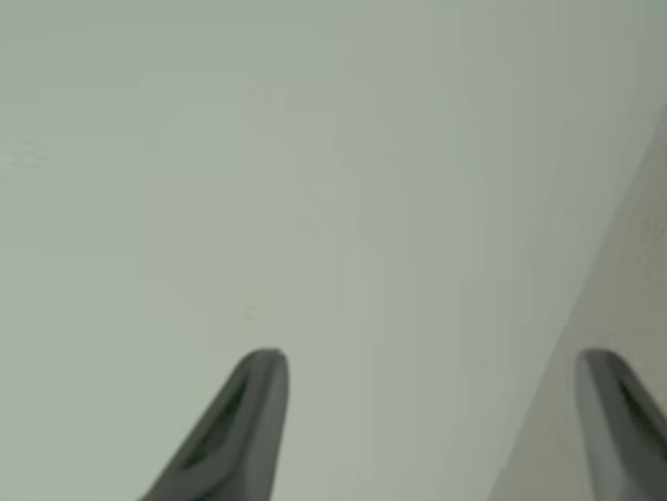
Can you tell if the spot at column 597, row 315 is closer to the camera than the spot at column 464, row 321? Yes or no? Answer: Yes.
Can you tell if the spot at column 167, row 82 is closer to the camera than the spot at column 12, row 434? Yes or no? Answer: Yes.
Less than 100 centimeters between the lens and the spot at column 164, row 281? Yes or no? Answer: Yes.
